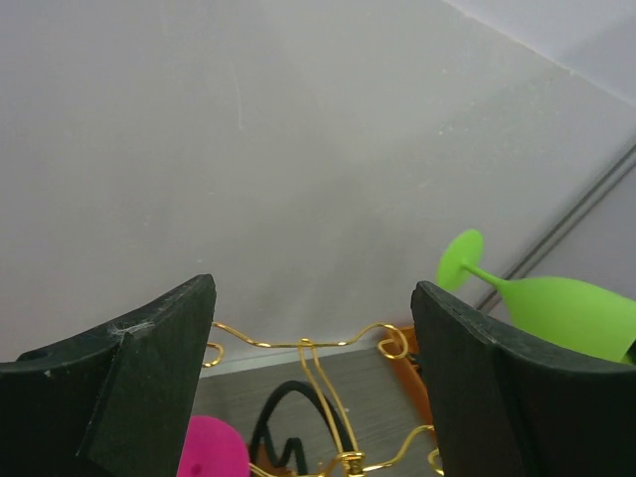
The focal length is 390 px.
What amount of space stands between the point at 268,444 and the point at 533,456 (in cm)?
44.2

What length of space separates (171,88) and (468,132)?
368mm

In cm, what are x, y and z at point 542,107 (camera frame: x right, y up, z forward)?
(30.6, 18.1, 52.7)

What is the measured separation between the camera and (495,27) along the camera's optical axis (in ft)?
1.342

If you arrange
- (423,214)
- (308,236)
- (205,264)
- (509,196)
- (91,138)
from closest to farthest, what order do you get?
(91,138), (205,264), (308,236), (423,214), (509,196)

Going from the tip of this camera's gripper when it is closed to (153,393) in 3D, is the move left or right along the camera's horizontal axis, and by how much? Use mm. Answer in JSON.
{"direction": "left", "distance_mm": 38}

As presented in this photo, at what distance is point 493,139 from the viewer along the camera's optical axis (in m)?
0.533

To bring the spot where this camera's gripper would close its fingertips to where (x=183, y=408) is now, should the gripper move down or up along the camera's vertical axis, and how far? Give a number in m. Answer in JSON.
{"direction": "down", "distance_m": 0.033}

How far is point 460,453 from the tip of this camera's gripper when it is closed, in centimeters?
7.4

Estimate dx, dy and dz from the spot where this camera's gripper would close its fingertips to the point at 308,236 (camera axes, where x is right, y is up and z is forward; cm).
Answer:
(-1.1, 2.3, 37.3)

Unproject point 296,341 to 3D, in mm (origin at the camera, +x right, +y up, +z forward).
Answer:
(-39, -184, 709)

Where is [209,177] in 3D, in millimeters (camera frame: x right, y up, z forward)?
(-112, 64, 399)

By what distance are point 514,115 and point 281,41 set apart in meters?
0.346

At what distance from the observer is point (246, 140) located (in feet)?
1.271

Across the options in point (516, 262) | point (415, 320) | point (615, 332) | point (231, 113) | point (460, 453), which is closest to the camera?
point (460, 453)

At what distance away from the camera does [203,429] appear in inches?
11.76

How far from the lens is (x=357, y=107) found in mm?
412

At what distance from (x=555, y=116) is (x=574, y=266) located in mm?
364

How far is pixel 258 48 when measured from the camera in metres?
0.330

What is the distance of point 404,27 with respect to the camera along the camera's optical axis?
37.0 centimetres

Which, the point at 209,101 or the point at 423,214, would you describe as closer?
the point at 209,101

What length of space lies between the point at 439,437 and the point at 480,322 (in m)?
0.042

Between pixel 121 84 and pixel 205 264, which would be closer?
pixel 121 84

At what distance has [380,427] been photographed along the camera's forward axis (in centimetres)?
66.1

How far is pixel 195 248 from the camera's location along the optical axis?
0.458 metres

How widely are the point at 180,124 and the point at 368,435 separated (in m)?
0.558

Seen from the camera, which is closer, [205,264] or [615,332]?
[615,332]
